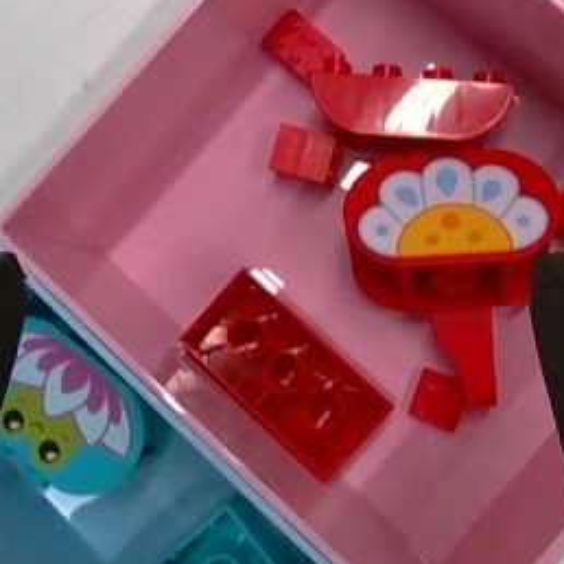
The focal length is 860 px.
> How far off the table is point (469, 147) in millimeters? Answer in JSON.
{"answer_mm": 28}
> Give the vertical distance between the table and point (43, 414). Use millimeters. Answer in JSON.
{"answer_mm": 37}
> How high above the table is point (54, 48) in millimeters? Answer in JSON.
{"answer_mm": 0}
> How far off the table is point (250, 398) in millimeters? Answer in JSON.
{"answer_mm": 25}
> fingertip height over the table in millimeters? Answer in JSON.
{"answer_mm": 147}
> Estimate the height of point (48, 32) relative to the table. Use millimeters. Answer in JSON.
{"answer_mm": 0}
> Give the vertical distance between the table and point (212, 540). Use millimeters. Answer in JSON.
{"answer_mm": 26}
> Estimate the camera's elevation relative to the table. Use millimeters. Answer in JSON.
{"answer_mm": 296}
